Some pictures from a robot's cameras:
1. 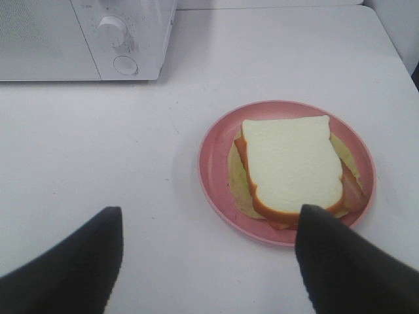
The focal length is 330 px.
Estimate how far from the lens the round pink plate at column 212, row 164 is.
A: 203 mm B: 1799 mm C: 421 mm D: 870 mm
C

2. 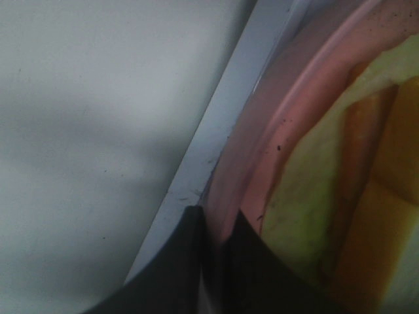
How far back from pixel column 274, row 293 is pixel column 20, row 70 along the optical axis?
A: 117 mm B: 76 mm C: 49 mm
B

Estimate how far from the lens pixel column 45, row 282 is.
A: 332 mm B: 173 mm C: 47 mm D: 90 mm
B

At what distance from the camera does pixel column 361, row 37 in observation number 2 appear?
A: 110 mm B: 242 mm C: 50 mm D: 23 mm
A

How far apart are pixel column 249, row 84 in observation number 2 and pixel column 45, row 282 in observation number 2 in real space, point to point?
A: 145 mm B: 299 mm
A

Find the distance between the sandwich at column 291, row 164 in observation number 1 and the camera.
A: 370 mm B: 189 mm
A

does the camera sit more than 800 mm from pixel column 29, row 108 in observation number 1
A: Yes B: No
B

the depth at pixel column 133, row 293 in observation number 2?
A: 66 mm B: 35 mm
A

